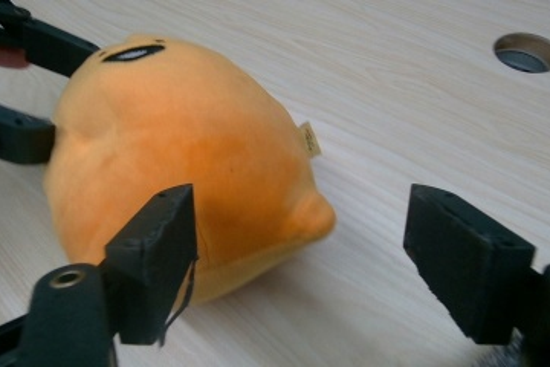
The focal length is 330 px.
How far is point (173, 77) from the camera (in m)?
0.137
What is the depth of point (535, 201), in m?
0.202
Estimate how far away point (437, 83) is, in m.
0.259
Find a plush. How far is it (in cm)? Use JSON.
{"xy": [168, 121], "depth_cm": 12.9}
